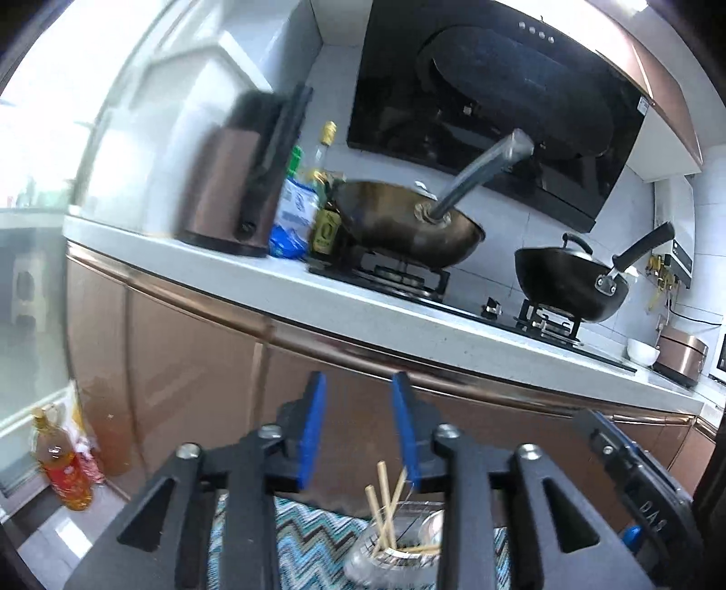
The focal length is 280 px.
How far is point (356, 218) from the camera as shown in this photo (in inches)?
20.04

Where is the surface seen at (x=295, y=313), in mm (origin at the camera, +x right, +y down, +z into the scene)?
(-70, 9, 301)

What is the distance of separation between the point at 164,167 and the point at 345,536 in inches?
24.20

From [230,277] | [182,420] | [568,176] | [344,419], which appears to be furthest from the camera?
[568,176]

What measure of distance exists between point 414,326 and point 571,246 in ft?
1.808

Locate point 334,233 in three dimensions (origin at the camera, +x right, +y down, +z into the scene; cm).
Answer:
(-7.1, -20.7, 77.6)

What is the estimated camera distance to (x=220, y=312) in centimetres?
31.6

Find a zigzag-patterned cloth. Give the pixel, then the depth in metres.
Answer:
(313,536), 0.299 metres

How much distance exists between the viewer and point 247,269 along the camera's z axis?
0.977ft

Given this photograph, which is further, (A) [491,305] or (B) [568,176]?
(B) [568,176]

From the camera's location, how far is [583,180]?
2.017 ft

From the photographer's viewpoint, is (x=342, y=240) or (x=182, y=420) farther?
(x=342, y=240)

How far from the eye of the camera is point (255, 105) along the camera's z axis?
0.317 metres

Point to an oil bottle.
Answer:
[59, 459]

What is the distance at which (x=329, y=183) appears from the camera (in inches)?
30.81

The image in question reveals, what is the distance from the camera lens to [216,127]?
1.186 feet

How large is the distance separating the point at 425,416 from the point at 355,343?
0.216m

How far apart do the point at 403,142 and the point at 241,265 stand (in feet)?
2.224

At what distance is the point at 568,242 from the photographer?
1.754 feet

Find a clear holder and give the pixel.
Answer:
(390, 554)
